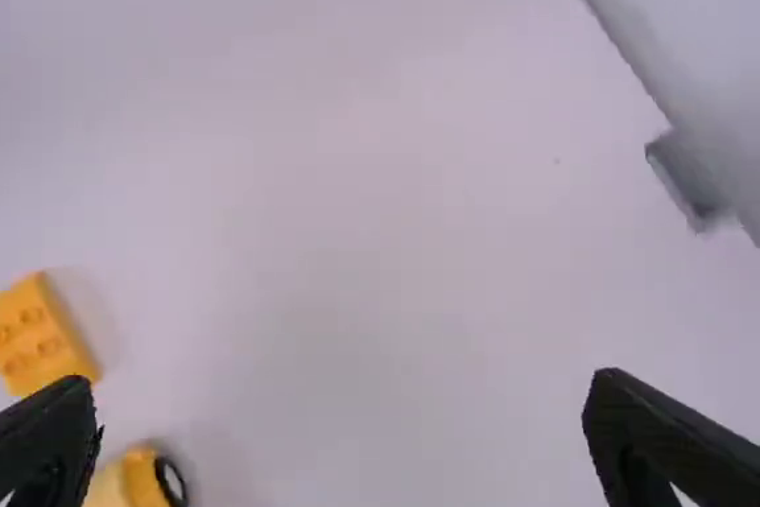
Compared with the fingertips, the yellow block located at (31, 341) sits off to the side by 0.14 m left.
Depth-wise, along the approach, the yellow block located at (31, 341) lies in front of the fingers by 0.12 m.
